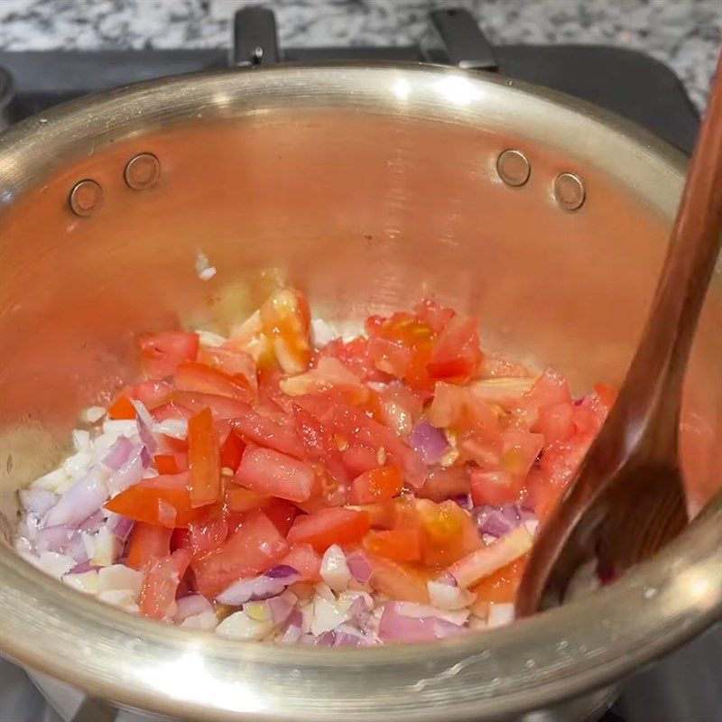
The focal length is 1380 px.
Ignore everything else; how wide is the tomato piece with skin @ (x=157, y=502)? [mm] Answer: 12 millimeters
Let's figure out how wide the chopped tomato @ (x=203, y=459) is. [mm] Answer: 8 millimeters
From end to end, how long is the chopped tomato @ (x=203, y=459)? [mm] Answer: 24 millimeters
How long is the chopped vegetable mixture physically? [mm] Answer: 151 millimeters
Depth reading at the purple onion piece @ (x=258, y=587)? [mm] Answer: 347 millimeters
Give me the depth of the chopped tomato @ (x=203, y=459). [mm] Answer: 353 millimeters
